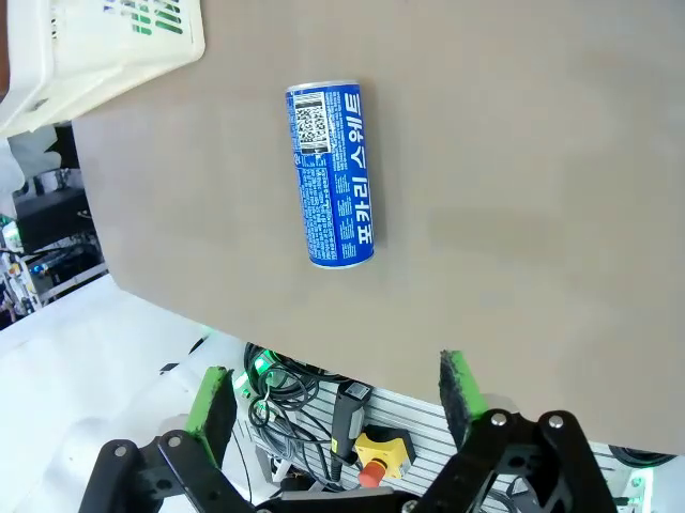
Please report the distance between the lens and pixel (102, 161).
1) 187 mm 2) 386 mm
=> 2
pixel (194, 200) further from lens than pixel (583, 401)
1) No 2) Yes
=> 2
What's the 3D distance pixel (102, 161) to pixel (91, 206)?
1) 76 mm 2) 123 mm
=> 1
